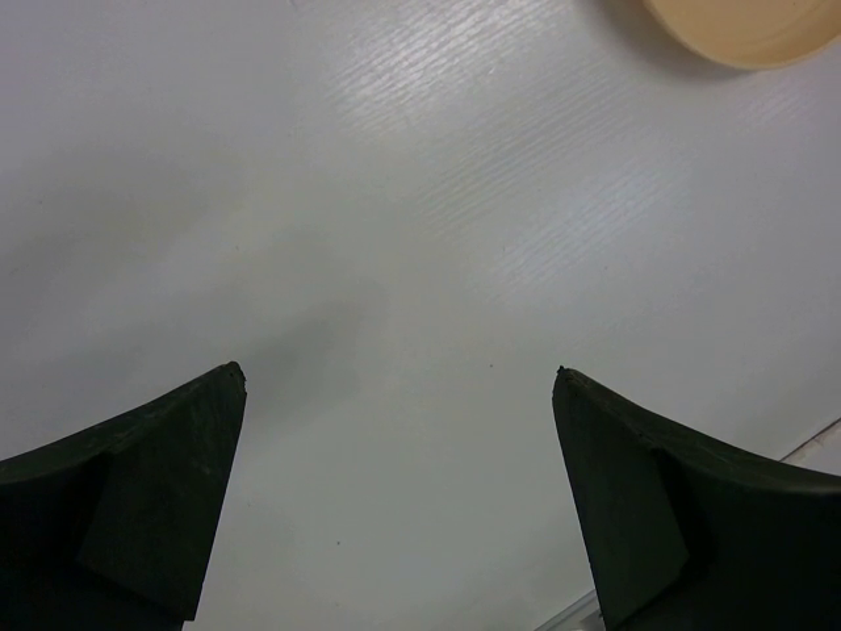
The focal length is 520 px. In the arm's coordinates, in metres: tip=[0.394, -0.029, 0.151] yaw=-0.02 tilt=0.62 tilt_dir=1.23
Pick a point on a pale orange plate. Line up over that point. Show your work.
Pale orange plate: pixel (743, 33)
Spot straight below the gripper: (355, 280)
Offset right in the picture ≈ 0.220 m
Offset up in the picture ≈ 0.128 m
Picture right, in the arm's axes = (cos(yaw), sin(yaw)) = (cos(-0.02), sin(-0.02)) = (1.000, -0.020)
Picture up, in the arm's axes = (-sin(yaw), cos(yaw)) = (0.020, 1.000)
Move = offset right · picture right + offset up · picture up = 0.220 · (1.000, -0.020) + 0.128 · (0.020, 1.000) = (0.223, 0.124) m
Goal = tip + move = (0.394, -0.029) + (0.223, 0.124) = (0.617, 0.095) m
Length of the move = √(0.223² + 0.124²) = 0.255 m
Lined up already (within 0.02 m)? 0.255 ≥ 0.02, so no
